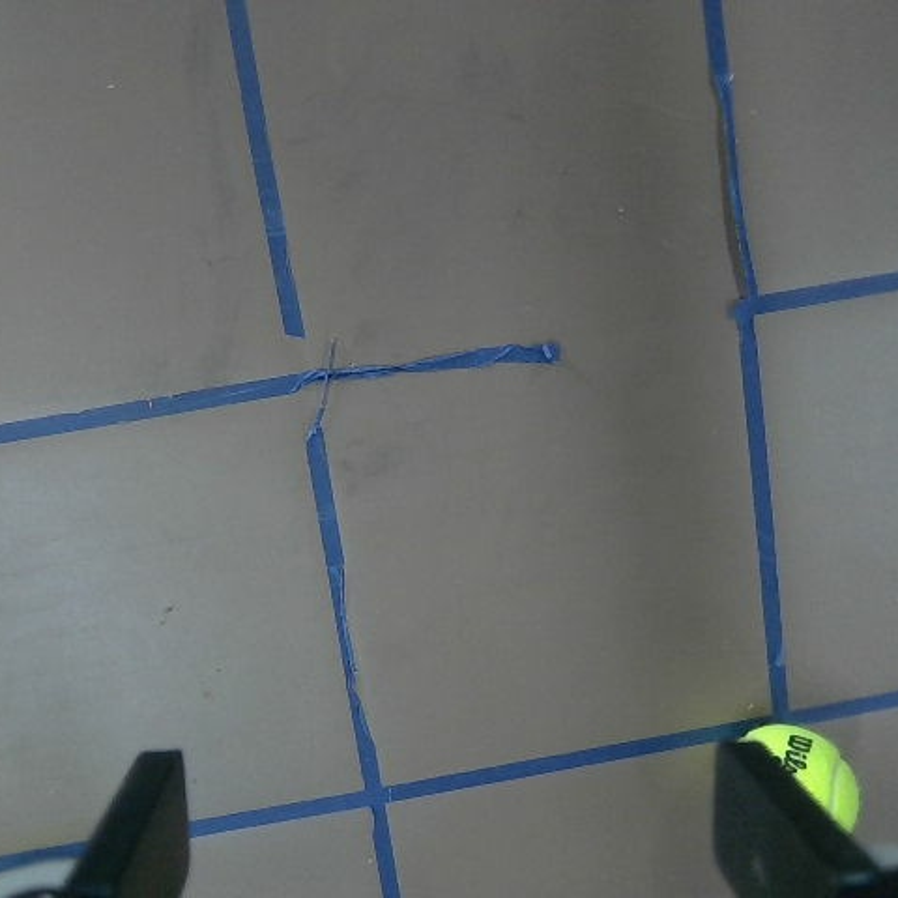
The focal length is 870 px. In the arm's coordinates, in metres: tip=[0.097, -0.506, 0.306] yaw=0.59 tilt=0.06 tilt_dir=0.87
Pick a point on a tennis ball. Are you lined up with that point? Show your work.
Tennis ball: at (801, 749)
Where the gripper would land: (373, 510)
Error right in the picture ≈ 0.219 m
Error up in the picture ≈ -0.127 m
Picture right, in the arm's axes = (cos(yaw), sin(yaw)) = (cos(0.59), sin(0.59)) = (0.831, 0.556)
Picture up, in the arm's axes = (-sin(yaw), cos(yaw)) = (-0.556, 0.831)
Move = error right * picture right + error up * picture up = 0.219 * (0.831, 0.556) + (-0.127) * (-0.556, 0.831) = (0.253, 0.016) m
New position = tip + move = (0.097, -0.506) + (0.253, 0.016) = (0.350, -0.490) m
Length of the move = sqrt(0.253^2 + 0.016^2) = 0.254 m
Lined up (within 0.02 m)? 0.254 >= 0.02, so no
